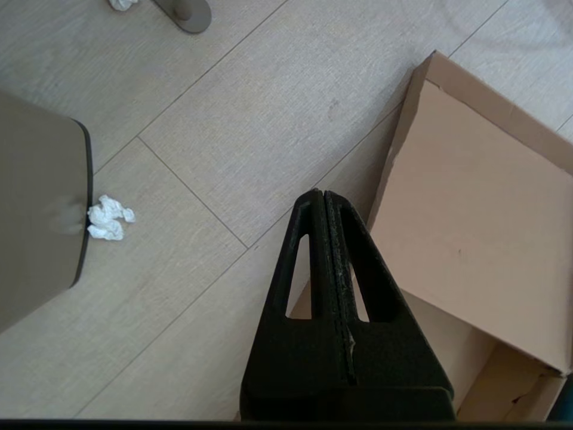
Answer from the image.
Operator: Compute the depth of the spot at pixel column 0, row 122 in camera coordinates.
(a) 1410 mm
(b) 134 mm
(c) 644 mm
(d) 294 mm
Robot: (d) 294 mm
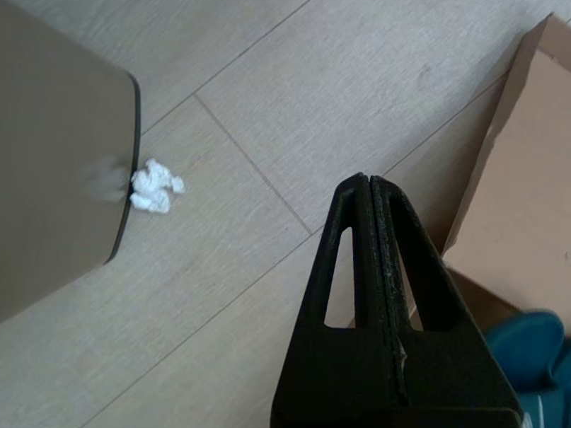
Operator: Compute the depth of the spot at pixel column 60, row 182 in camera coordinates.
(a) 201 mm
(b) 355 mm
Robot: (b) 355 mm
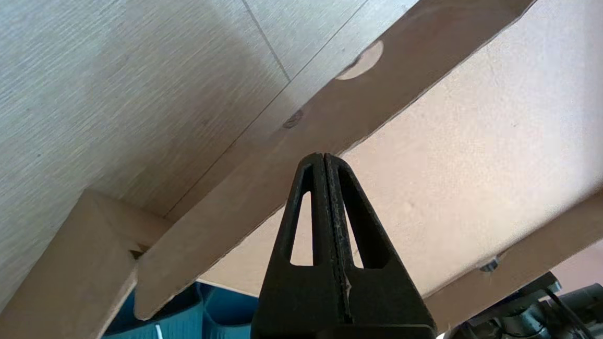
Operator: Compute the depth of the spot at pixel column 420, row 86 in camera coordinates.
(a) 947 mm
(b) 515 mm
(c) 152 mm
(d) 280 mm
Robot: (c) 152 mm
